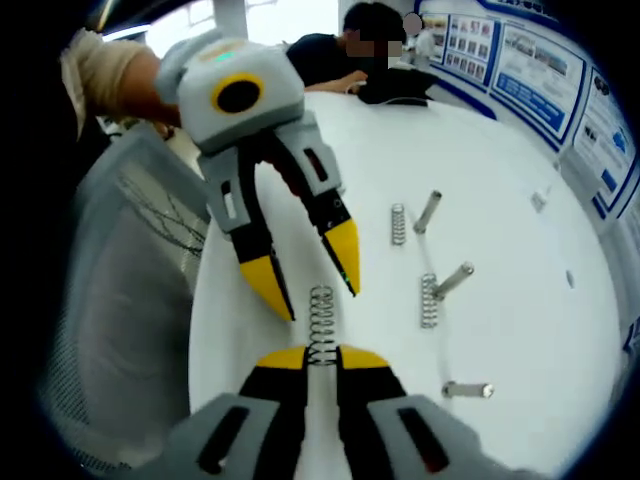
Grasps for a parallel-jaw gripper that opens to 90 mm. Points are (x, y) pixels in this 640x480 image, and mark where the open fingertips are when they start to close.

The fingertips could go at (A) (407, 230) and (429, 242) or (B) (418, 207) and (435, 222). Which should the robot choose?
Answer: B

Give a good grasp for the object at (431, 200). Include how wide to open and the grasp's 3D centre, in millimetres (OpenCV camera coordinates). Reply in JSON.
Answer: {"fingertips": [[416, 209], [436, 218]], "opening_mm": 25, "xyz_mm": [111, -36, 205]}

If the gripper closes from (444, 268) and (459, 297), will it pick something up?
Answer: Yes

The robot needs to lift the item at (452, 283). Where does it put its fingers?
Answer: [[442, 303], [458, 264]]

